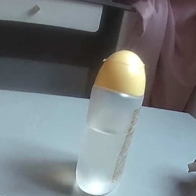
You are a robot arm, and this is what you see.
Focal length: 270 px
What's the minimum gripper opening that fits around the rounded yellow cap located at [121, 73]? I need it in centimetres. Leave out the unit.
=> 3.7
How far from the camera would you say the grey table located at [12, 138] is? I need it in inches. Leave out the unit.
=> 12.8
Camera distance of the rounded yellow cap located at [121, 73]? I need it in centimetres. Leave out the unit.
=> 21.1
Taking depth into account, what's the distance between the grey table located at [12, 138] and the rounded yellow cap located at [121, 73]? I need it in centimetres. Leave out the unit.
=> 17.7
